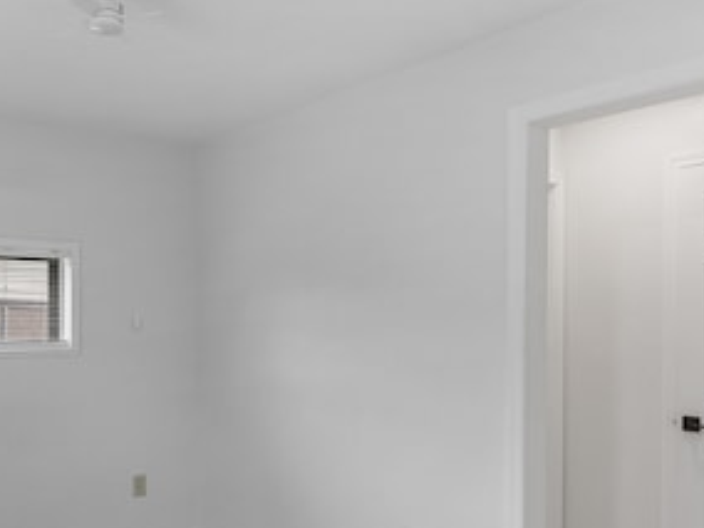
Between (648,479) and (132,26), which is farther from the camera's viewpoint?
(648,479)

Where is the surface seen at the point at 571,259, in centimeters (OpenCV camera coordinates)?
(105, -1, 407)

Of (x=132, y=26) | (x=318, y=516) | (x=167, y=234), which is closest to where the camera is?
(x=132, y=26)

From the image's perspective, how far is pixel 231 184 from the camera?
4.23 metres

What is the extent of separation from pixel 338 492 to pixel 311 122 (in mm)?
1786

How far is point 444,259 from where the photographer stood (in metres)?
3.16

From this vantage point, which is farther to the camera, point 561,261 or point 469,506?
point 561,261

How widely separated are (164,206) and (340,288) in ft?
4.36

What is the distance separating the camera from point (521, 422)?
286 centimetres

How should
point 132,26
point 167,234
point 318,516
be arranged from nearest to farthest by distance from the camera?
point 132,26, point 318,516, point 167,234

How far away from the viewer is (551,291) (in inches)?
159

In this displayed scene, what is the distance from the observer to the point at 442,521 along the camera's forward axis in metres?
3.10

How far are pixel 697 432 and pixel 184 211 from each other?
110 inches

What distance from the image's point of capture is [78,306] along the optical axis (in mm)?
3849

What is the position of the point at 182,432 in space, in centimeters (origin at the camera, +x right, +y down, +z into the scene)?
(-100, 99, 427)

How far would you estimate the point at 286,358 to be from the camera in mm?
3840

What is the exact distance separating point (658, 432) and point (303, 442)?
5.28ft

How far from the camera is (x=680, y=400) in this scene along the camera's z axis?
367 cm

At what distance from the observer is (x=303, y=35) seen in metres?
2.95

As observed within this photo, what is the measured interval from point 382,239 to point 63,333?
5.83 ft

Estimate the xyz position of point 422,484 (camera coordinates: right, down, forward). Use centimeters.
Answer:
(28, 92, 319)

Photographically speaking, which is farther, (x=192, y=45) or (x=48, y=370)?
(x=48, y=370)

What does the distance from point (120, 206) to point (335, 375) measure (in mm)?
1558
